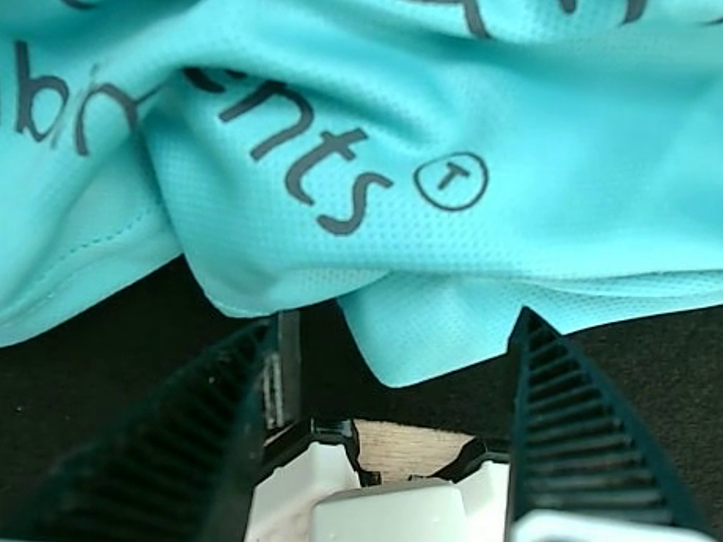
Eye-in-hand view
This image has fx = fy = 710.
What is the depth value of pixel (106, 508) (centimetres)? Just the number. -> 8.8
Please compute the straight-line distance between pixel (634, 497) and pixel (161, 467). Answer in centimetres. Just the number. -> 6.1
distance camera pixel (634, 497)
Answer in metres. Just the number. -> 0.088
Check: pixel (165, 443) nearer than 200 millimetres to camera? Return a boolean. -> true
